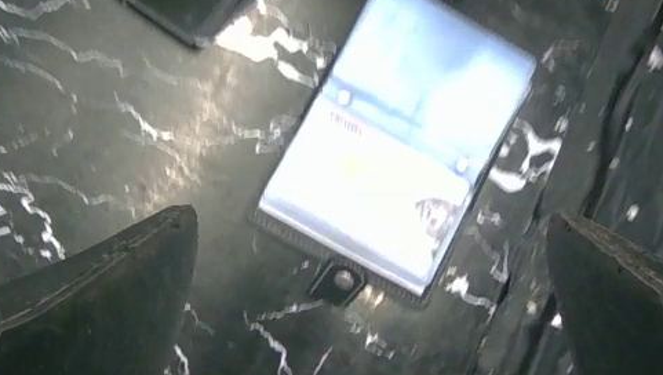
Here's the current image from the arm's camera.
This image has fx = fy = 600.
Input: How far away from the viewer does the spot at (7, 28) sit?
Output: 29.5 centimetres
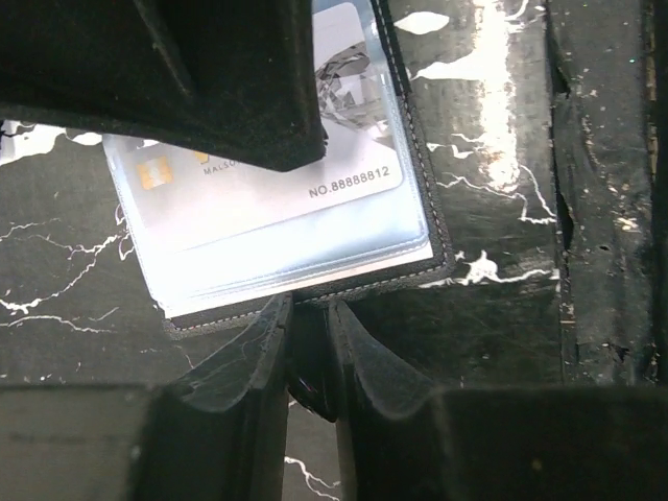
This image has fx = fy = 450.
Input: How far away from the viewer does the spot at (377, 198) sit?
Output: 13.7 centimetres
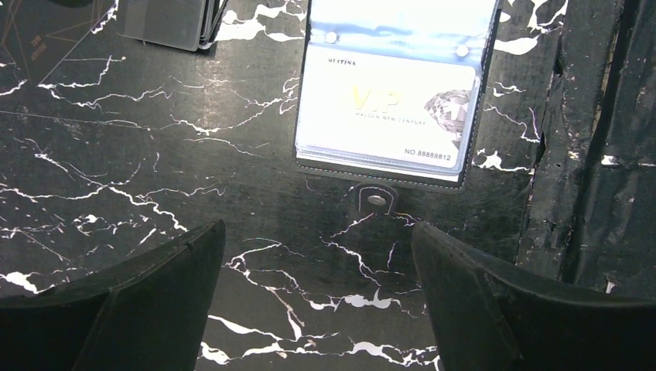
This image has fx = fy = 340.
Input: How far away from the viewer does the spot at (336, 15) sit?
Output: 18.3 centimetres
